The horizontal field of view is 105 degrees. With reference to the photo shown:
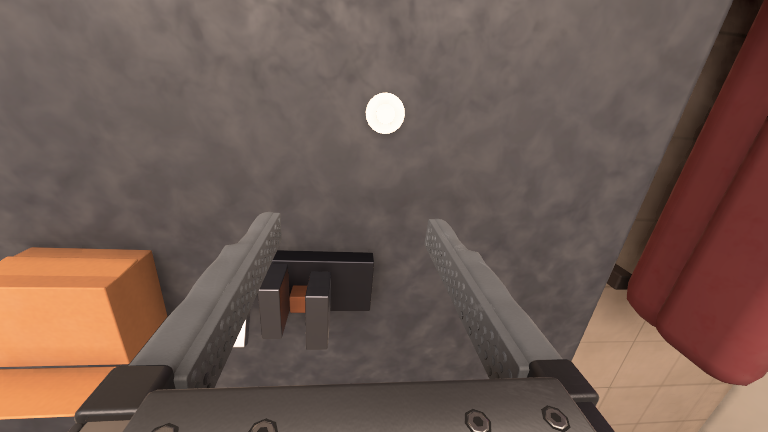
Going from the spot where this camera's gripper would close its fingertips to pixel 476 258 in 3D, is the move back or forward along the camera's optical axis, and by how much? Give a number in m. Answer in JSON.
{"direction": "back", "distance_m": 0.037}

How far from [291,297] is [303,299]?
0.016 m

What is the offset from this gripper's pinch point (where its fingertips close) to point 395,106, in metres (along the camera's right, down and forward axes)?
(0.030, -0.146, 0.208)

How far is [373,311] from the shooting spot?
506 mm

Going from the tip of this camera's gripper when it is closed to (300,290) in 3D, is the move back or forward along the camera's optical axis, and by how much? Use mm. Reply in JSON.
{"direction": "forward", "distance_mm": 256}

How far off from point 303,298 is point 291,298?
1.6cm

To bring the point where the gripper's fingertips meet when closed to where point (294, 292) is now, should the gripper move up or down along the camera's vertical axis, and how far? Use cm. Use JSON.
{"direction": "down", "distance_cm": 10.0}

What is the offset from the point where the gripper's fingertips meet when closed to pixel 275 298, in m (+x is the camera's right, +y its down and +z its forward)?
(-0.119, 0.095, 0.202)

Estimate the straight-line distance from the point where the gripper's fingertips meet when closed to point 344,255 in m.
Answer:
0.285

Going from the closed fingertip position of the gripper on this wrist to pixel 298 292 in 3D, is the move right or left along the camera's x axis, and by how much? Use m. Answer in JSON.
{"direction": "left", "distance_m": 0.105}

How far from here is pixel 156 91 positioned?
0.347 m

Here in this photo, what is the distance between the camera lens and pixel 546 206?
0.462 metres

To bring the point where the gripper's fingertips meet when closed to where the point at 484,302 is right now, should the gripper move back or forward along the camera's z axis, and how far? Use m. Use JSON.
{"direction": "back", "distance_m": 0.065}

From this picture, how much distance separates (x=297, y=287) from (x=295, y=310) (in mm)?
32

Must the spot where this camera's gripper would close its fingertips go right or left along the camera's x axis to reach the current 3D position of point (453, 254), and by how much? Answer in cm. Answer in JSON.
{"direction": "right", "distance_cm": 4.7}

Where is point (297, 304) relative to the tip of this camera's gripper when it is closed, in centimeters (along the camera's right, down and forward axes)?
(-10.5, 11.6, 24.7)

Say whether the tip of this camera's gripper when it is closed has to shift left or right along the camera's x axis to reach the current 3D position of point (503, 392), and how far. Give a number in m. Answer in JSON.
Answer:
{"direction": "right", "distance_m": 0.040}

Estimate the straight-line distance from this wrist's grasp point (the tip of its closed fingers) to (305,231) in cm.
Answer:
28.7

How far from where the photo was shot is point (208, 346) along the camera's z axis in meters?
0.078

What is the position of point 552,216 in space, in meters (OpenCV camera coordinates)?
(0.267, 0.001, 0.470)
